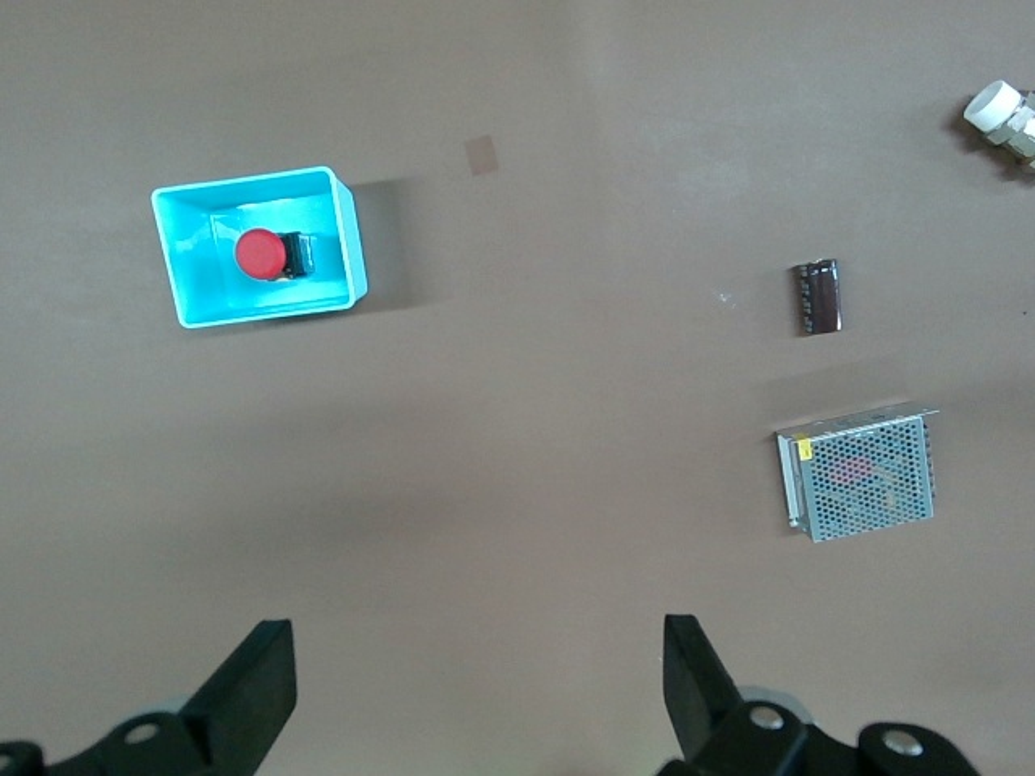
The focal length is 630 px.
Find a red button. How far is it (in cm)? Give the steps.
Pixel: (261, 251)
Endpoints: (235, 253), (285, 253)
Apparent span = 285 − 235 = 50 px
Actual span ≈ 3.8 cm
Depth = focal length × actual span / apparent span = 630 × 3.8 / 50 = 47.9 cm
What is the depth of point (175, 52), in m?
0.527
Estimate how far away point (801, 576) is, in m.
0.605
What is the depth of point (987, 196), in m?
0.536
